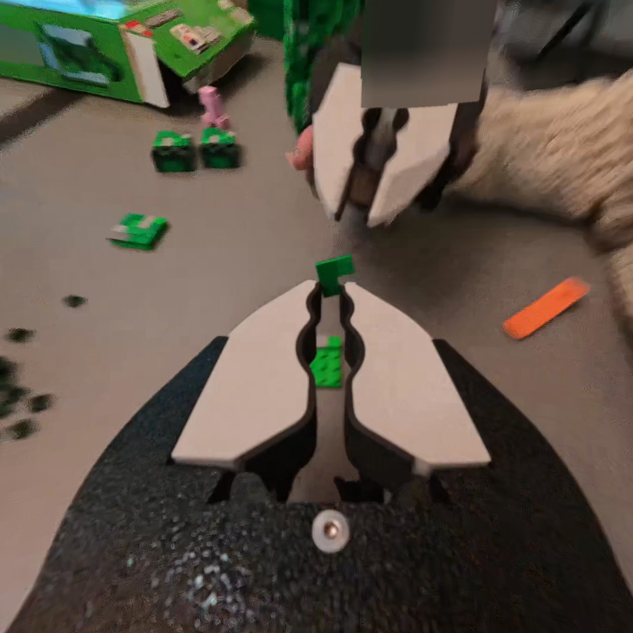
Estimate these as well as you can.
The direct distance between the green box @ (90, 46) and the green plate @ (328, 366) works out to 43 centimeters.
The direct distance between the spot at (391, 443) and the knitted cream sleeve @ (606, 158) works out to 32 centimeters.
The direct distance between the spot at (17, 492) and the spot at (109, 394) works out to 5 centimeters.
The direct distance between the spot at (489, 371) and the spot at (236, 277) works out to 19 centimeters.
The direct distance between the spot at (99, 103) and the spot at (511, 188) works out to 47 centimeters.
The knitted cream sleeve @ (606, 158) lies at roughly 24 centimeters from the camera.
